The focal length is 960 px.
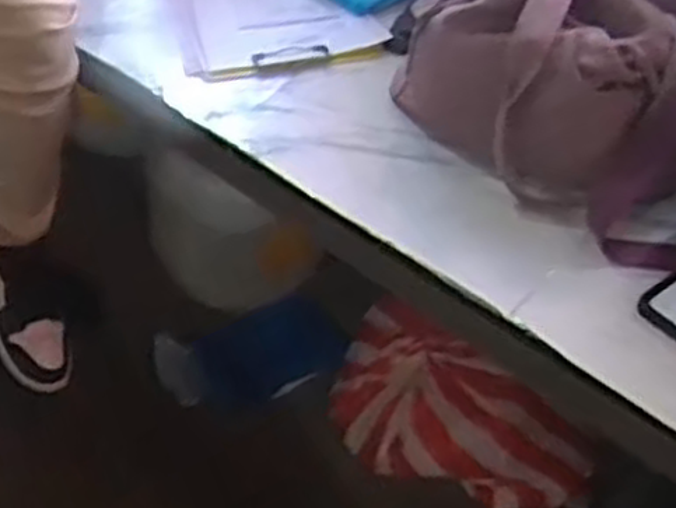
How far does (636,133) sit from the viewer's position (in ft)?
3.494

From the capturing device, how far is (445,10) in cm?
107.8

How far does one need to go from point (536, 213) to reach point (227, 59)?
0.396 m

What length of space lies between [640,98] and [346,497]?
836mm

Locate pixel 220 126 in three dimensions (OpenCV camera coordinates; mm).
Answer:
(-137, -149, 1115)

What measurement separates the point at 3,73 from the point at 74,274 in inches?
23.23

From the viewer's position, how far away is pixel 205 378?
1.643m

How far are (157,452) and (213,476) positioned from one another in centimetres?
10.8

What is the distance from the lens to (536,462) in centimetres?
152.1

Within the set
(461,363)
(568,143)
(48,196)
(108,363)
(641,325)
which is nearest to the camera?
(641,325)

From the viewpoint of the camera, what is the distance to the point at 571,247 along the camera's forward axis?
99.9 cm

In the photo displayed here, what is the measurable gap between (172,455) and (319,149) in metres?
0.739

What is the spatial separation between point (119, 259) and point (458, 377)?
0.597 meters

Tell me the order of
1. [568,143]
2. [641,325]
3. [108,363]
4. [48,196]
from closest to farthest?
[641,325] → [568,143] → [48,196] → [108,363]

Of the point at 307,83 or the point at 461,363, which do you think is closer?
the point at 307,83

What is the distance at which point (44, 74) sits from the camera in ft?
3.664

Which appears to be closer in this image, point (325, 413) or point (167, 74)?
point (167, 74)

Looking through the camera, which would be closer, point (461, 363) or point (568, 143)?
point (568, 143)

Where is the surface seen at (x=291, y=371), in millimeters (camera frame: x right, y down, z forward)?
(-79, 192, 1615)

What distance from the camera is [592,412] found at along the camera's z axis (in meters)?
0.967

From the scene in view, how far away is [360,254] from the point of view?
1075 millimetres

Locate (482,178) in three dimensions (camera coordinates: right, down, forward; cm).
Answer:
(14.8, -8.1, 104.5)

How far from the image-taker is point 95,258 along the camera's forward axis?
165.5 centimetres
